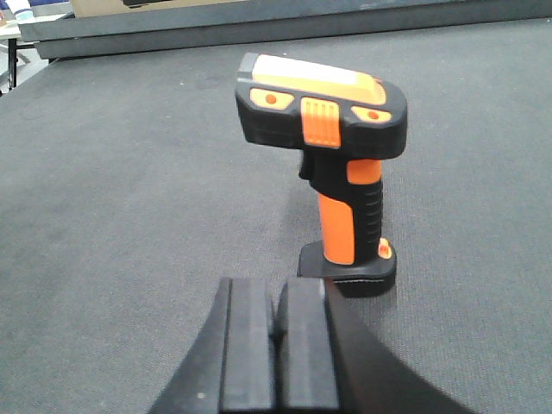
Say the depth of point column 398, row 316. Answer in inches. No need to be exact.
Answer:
It's about 12 inches away.
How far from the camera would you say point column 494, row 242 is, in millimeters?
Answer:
Around 358 millimeters.
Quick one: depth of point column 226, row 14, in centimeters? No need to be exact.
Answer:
I'd estimate 82 centimeters.
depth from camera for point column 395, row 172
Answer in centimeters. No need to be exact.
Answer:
Around 45 centimeters.
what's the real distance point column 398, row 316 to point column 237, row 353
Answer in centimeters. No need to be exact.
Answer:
26 centimeters
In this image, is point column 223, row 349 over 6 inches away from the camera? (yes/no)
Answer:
no
